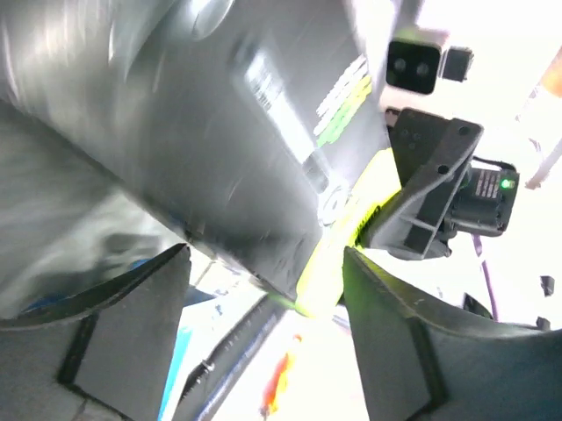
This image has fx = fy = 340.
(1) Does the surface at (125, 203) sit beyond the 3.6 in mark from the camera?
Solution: yes
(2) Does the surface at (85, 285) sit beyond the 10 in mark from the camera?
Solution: no
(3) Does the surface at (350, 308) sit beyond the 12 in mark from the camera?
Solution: no
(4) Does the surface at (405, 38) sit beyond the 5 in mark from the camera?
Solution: yes
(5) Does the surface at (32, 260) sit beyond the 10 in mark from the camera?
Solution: no
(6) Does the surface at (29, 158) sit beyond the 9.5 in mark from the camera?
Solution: no
